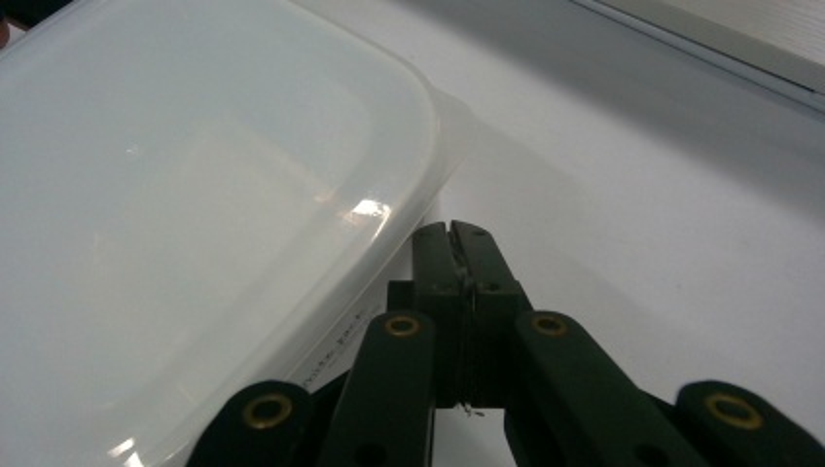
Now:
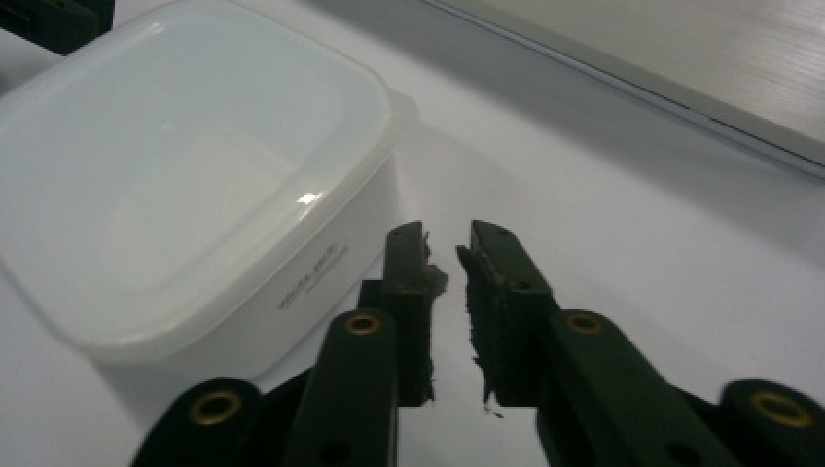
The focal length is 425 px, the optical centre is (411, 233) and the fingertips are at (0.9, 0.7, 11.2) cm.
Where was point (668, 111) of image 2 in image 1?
[787, 97]
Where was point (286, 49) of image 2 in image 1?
[301, 29]
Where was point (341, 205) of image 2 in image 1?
[391, 253]
